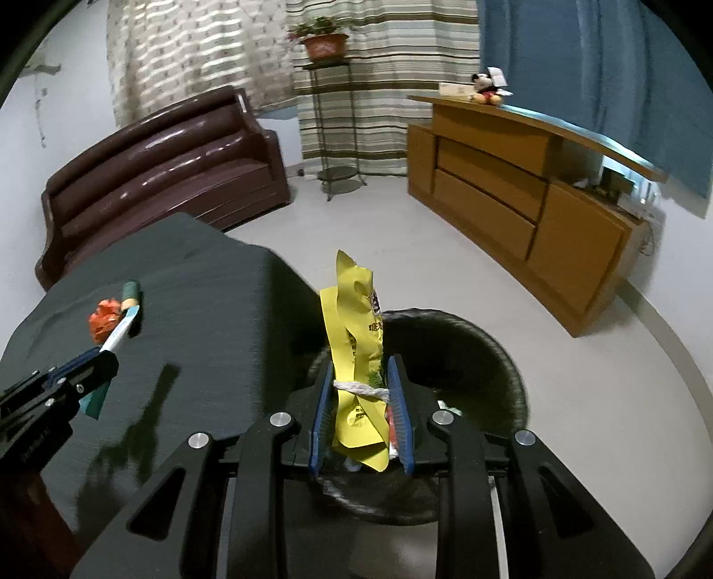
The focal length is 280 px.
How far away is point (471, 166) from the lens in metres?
1.046

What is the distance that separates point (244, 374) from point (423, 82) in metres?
1.970

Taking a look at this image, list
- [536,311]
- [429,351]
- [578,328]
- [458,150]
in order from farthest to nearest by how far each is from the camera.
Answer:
[458,150], [536,311], [578,328], [429,351]

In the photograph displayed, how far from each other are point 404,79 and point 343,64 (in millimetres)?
422

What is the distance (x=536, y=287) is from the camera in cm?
94.9

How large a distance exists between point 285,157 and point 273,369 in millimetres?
2321

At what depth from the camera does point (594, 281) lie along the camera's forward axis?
0.653m

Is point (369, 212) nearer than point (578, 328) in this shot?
No

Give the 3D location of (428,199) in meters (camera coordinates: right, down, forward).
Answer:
(0.394, -0.596, 1.507)

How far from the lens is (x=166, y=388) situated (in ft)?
0.541

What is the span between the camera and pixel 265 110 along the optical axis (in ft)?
5.618

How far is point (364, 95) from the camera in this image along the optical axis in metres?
1.538

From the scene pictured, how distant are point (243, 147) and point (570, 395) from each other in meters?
2.346

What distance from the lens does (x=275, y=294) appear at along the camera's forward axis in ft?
0.830

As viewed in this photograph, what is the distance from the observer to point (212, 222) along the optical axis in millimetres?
1481

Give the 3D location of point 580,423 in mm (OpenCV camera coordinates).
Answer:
(683, 382, 582)

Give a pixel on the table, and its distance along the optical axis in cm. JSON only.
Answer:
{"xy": [201, 321], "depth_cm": 21.2}

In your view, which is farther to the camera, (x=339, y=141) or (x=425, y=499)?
(x=339, y=141)

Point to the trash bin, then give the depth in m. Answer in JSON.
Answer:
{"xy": [499, 356], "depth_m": 0.265}
